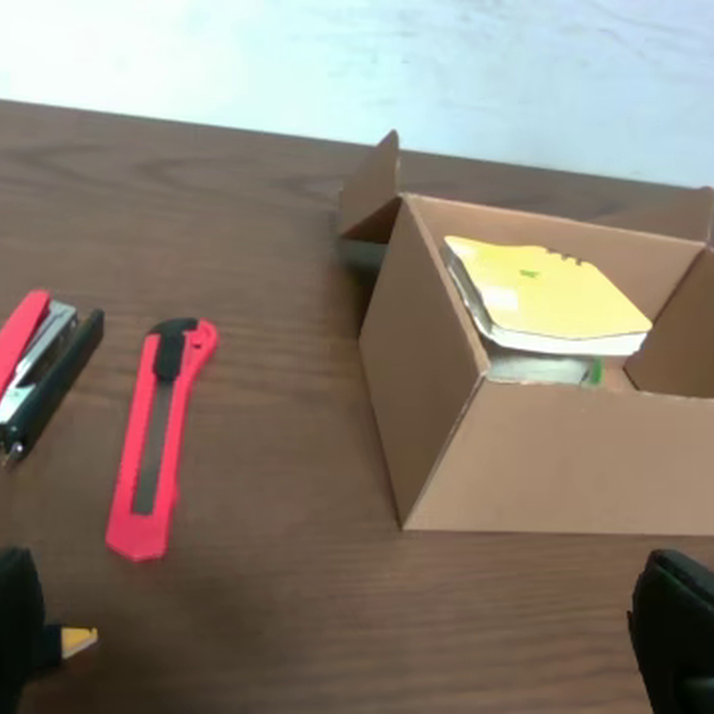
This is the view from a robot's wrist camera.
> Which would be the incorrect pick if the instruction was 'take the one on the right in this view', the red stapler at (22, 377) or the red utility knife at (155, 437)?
the red stapler
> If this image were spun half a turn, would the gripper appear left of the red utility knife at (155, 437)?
yes
